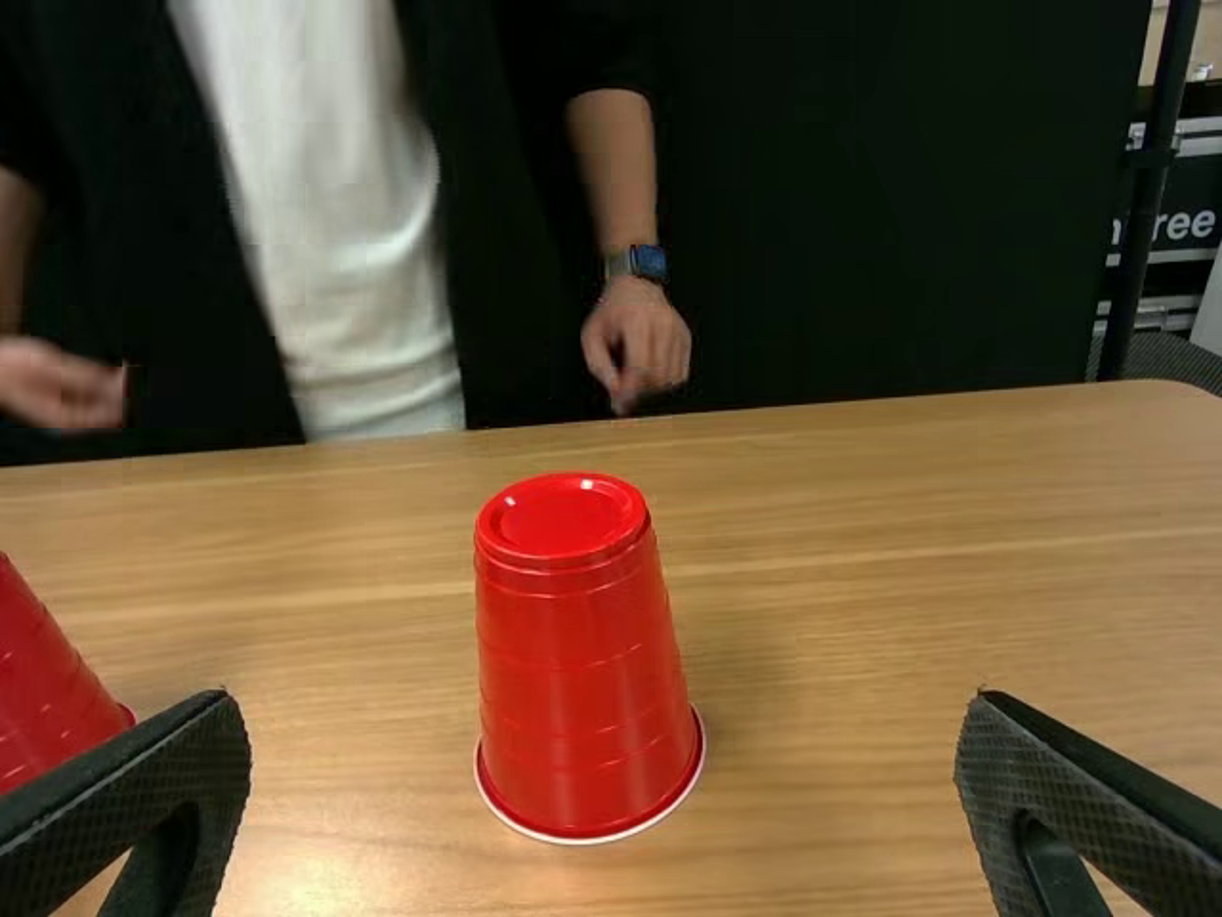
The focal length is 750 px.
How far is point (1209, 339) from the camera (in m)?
1.921
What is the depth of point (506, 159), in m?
0.608
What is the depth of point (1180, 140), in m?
1.850
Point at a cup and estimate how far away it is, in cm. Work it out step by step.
Location: (592, 746)
Opposite edges: (590, 474), (590, 843)
Size in pixels = 843 - 474 = 369 px
Real size: about 13.6 cm
Distance = focal length * real size / size in pixels = 750 * 13.6 / 369 = 27.6 cm
